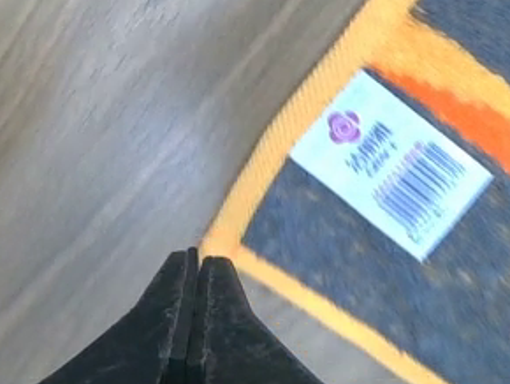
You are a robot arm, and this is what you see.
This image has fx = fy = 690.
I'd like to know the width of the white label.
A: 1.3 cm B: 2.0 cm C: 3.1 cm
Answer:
C
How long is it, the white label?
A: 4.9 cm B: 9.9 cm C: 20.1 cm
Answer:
A
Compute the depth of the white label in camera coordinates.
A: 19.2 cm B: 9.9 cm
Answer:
A
